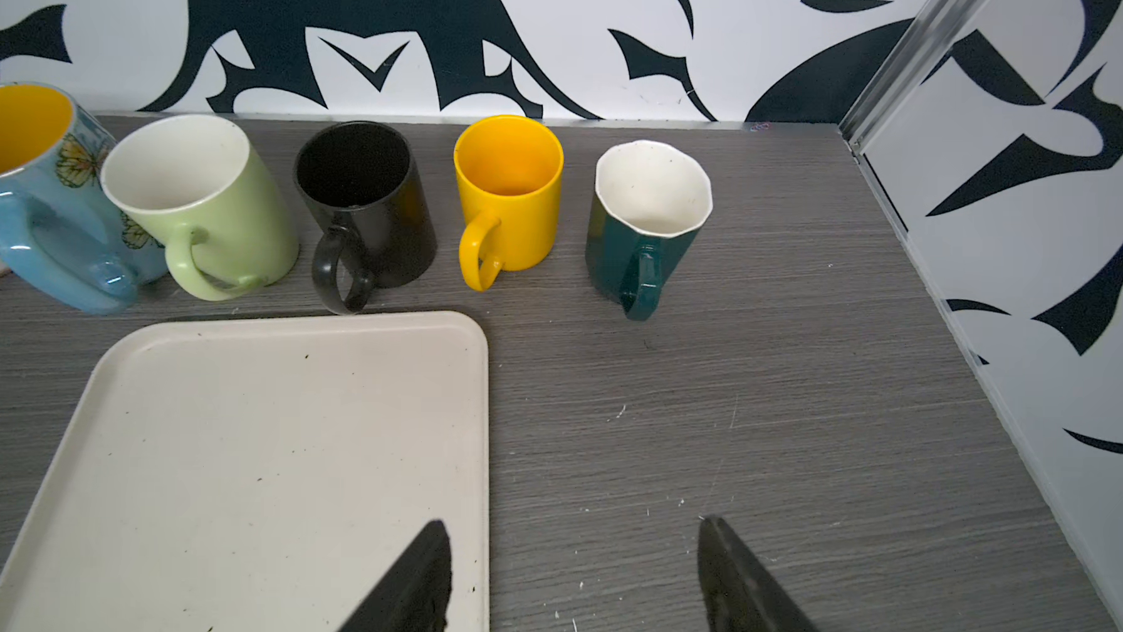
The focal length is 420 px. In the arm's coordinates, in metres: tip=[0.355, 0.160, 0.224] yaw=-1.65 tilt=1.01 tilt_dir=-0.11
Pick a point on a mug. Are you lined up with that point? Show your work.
Mug: at (77, 248)
Where the gripper would land, going straight down: (557, 558)
Offset right in the image ≈ -0.316 m
Offset up in the image ≈ 0.166 m
Image right, in the arm's axes = (cos(yaw), sin(yaw)) = (cos(-1.65), sin(-1.65)) = (-0.079, -0.997)
Image up, in the arm's axes = (-sin(yaw), cos(yaw)) = (0.997, -0.079)
Move = offset right · image right + offset up · image up = -0.316 · (-0.079, -0.997) + 0.166 · (0.997, -0.079) = (0.190, 0.302) m
Goal = tip + move = (0.355, 0.160) + (0.190, 0.302) = (0.545, 0.462) m
Distance to move = √(0.190² + 0.302²) = 0.357 m
Lined up (within 0.02 m)? 0.357 ≥ 0.02, so no
